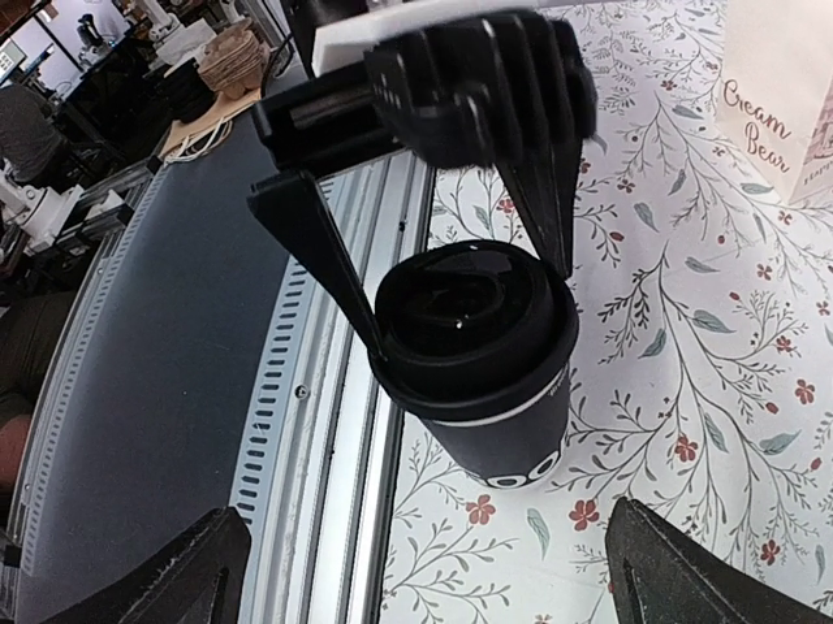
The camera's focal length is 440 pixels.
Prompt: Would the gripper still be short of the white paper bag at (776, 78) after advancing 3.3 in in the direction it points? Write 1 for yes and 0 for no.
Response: 1

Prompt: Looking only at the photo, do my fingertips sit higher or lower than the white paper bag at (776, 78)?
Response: lower

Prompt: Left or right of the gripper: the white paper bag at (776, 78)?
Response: right

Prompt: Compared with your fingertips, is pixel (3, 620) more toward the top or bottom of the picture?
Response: bottom

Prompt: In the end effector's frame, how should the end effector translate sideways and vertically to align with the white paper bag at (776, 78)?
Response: right 10.2 in; up 5.7 in

